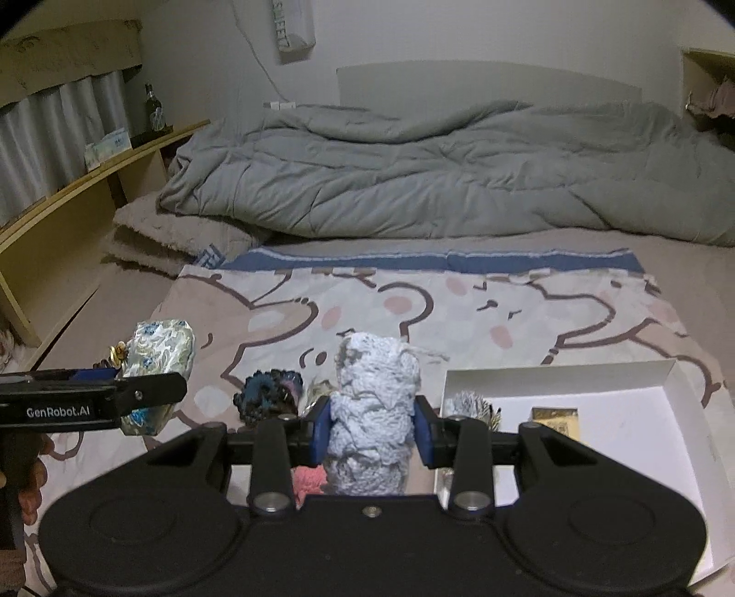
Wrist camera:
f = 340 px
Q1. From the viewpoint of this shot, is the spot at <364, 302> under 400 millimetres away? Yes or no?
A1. No.

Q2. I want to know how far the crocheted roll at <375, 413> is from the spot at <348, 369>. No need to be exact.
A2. The distance is about 21 millimetres.

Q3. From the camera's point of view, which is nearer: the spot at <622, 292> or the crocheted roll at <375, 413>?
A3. The crocheted roll at <375, 413> is closest.

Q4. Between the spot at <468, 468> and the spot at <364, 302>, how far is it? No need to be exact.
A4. Looks like 488 millimetres.

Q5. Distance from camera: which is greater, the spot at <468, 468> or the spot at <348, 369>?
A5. The spot at <348, 369> is the more distant one.

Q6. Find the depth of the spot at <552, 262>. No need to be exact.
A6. 585 millimetres.

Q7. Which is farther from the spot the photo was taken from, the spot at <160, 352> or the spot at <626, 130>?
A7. It would be the spot at <626, 130>.

